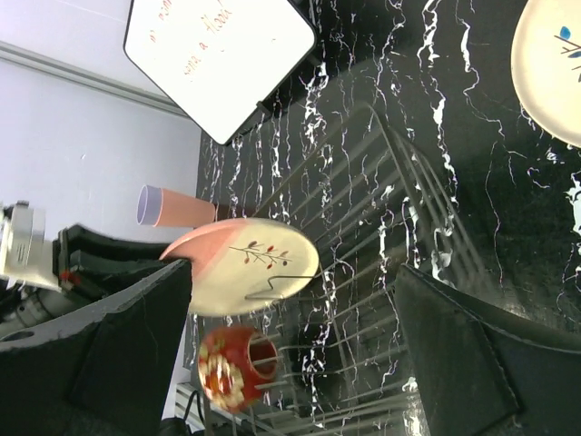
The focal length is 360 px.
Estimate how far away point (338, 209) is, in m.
0.487
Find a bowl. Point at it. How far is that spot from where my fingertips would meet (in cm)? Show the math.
Where the fingertips would meet: pixel (289, 268), depth ≈ 14.9 cm
Bowl: pixel (231, 368), depth ≈ 43.9 cm
Ahead = object depth - fingertip depth = 43.9 - 14.9 = 29.0 cm
Right of the fingertips ≈ -7.5 cm
Down from the fingertips ≈ 16.2 cm
Straight-line distance = √(ahead² + right² + down²) = √(29.0² + (-7.5)² + 16.2²) = 34.1 cm
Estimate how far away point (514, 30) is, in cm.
32.5
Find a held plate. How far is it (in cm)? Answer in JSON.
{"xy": [250, 263], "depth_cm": 44.9}
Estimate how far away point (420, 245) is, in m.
0.374
